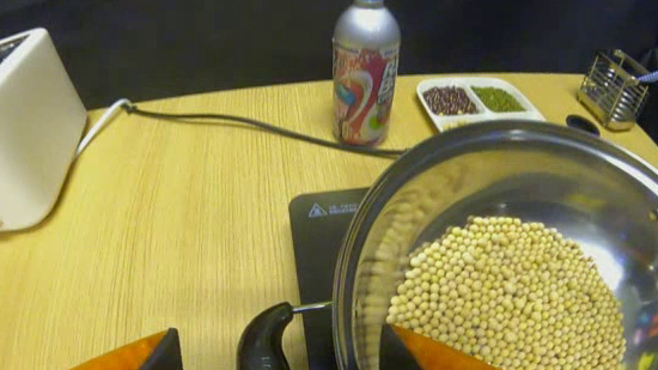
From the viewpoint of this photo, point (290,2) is 420 millimeters away.
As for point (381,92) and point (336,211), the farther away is point (381,92).
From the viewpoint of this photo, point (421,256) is 210 millimeters away.
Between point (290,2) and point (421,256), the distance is 378 millimeters.
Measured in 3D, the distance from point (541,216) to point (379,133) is 191 millimeters.
